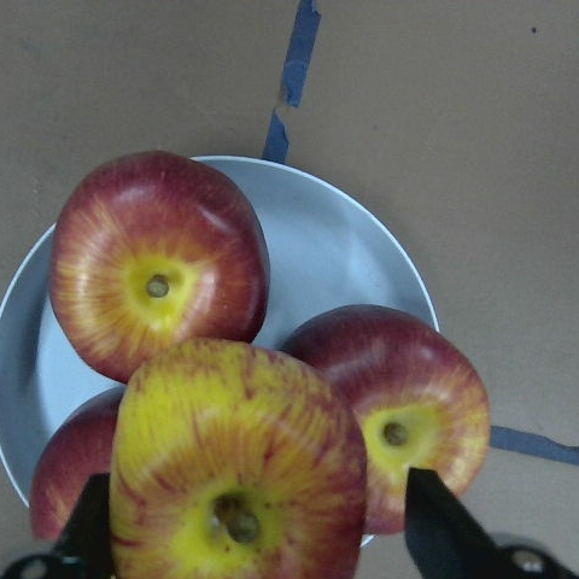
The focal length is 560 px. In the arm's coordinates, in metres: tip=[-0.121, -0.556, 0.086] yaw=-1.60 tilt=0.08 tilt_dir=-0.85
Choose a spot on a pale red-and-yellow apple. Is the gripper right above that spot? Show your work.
Pale red-and-yellow apple: pixel (238, 479)
Where the gripper would land: (260, 492)
Error right in the image ≈ -0.010 m
Error up in the image ≈ 0.021 m
Image right, in the arm's axes = (cos(yaw), sin(yaw)) = (cos(-1.60), sin(-1.60)) = (-0.029, -1.000)
Image up, in the arm's axes = (-sin(yaw), cos(yaw)) = (1.000, -0.029)
Move = error right × image right + error up × image up = -0.010 × (-0.029, -1.000) + 0.021 × (1.000, -0.029) = (0.021, 0.009) m
Goal = tip + move = (-0.121, -0.556) + (0.021, 0.009) = (-0.100, -0.547) m
Distance to move = √(0.021² + 0.009²) = 0.023 m
Lined up (within 0.02 m)? 0.023 ≥ 0.02, so no
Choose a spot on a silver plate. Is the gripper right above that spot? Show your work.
Silver plate: pixel (334, 258)
Where the gripper would land: (260, 492)
Error right in the image ≈ 0.042 m
Error up in the image ≈ 0.067 m
Image right, in the arm's axes = (cos(yaw), sin(yaw)) = (cos(-1.60), sin(-1.60)) = (-0.029, -1.000)
Image up, in the arm's axes = (-sin(yaw), cos(yaw)) = (1.000, -0.029)
Move = error right × image right + error up × image up = 0.042 × (-0.029, -1.000) + 0.067 × (1.000, -0.029) = (0.066, -0.044) m
Goal = tip + move = (-0.121, -0.556) + (0.066, -0.044) = (-0.055, -0.600) m
Distance to move = √(0.066² + (-0.044)²) = 0.079 m
Lined up (within 0.02 m)? 0.079 ≥ 0.02, so no
